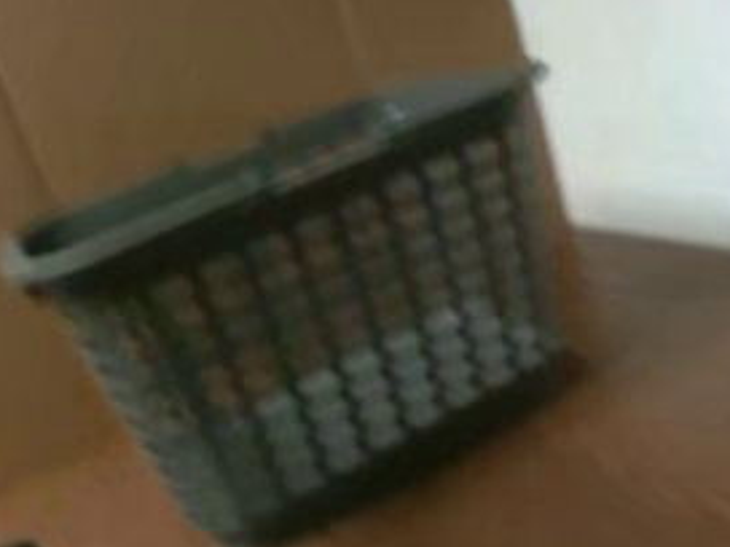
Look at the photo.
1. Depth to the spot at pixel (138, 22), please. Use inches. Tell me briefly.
36.1 in from the camera.
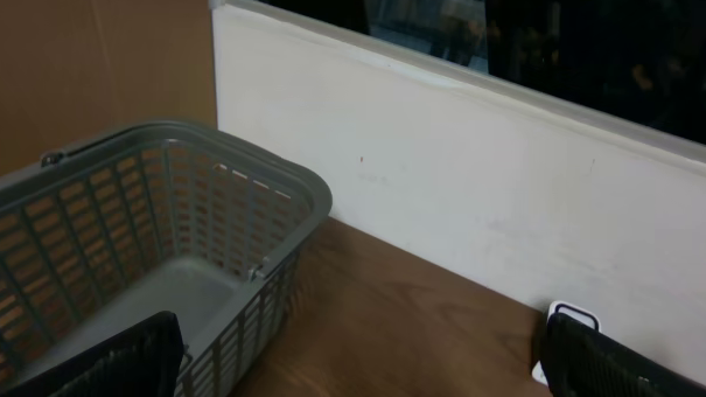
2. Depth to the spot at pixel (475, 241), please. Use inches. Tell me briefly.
28.3 in from the camera.
